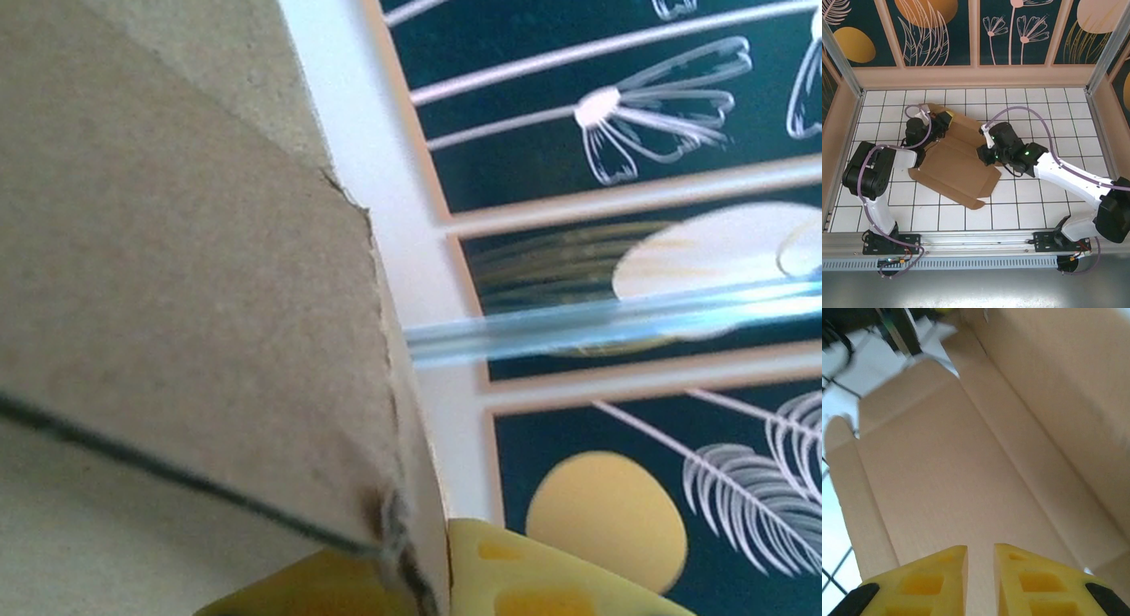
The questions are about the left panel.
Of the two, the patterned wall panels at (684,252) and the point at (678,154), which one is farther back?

patterned wall panels at (684,252)

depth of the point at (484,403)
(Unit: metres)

0.830

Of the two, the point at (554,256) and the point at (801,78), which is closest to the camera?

point at (801,78)

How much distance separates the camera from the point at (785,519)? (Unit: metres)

0.698

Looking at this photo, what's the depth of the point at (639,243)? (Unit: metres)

0.675

